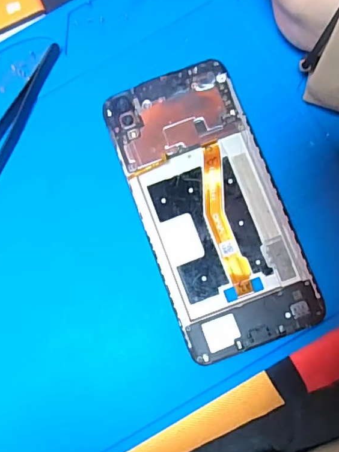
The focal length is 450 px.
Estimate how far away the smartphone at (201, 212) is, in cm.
23.8
